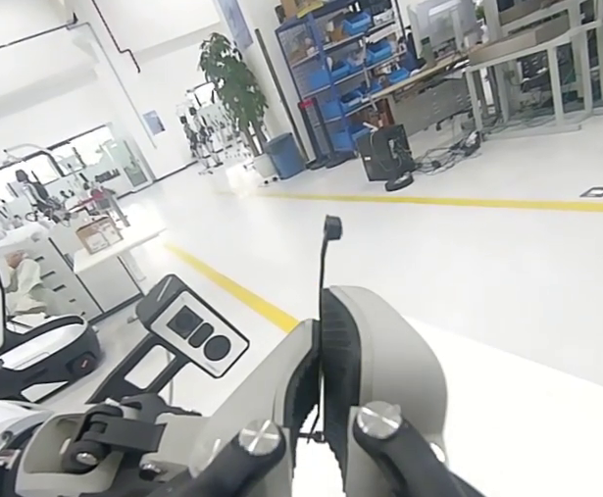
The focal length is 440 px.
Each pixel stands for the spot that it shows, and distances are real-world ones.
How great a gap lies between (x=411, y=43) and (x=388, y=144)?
1.114 m

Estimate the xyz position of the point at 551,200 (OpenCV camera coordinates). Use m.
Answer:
(1.377, -0.240, 2.401)

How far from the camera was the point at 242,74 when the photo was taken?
5453 mm

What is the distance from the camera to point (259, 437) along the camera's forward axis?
0.082 metres

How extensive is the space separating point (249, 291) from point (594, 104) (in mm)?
3006

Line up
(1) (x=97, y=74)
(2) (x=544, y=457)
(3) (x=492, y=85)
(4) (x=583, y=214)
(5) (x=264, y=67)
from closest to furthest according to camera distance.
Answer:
(2) (x=544, y=457), (4) (x=583, y=214), (3) (x=492, y=85), (5) (x=264, y=67), (1) (x=97, y=74)

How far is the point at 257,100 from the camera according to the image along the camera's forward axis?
18.034 feet

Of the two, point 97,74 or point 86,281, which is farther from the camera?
point 97,74

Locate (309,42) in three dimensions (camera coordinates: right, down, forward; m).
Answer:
(0.098, -2.007, 4.782)

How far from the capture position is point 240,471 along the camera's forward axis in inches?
2.96

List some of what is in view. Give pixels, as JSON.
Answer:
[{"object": "thin black zip tie", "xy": [331, 229]}]

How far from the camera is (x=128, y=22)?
253.12 inches

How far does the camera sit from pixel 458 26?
13.233 ft

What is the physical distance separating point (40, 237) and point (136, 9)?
15.761 feet

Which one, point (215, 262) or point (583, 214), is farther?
point (215, 262)

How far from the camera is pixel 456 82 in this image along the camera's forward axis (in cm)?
421.1

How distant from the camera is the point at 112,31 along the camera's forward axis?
6.387 m

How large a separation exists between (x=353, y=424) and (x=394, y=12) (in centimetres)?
532.5
